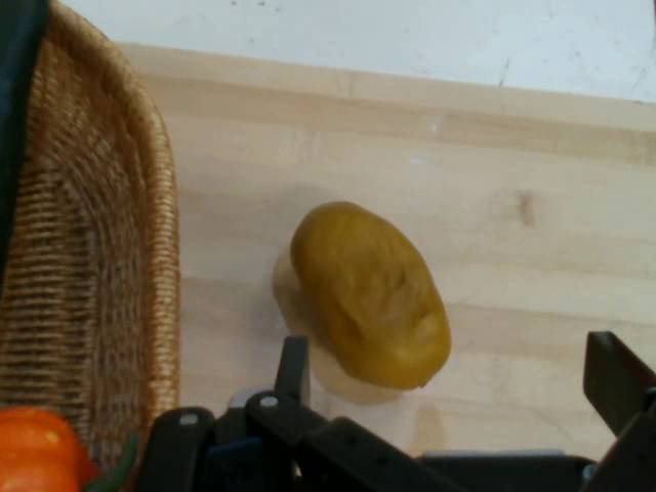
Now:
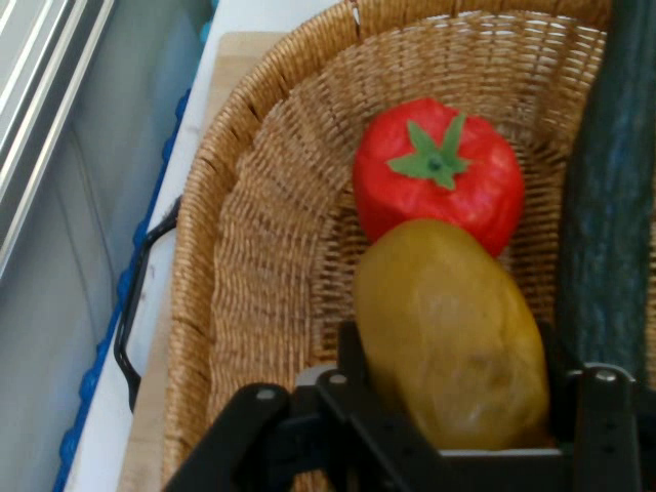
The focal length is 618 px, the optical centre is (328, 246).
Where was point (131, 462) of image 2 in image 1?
out of view
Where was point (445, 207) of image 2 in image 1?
out of view
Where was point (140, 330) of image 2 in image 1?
out of view
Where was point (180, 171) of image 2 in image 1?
out of view
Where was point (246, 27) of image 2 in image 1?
out of view
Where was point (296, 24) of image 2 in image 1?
out of view
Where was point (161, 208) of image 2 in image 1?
out of view
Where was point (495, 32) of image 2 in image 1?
out of view
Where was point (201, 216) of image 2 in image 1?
out of view
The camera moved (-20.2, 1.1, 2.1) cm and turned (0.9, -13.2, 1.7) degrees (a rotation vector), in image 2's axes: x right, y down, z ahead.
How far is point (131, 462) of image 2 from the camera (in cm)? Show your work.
Match in image 1: out of view, so can't triangulate
Depth ≈ 29.9 cm
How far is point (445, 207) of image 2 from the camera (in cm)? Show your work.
Match in image 1: out of view, so can't triangulate
Depth ≈ 25.4 cm
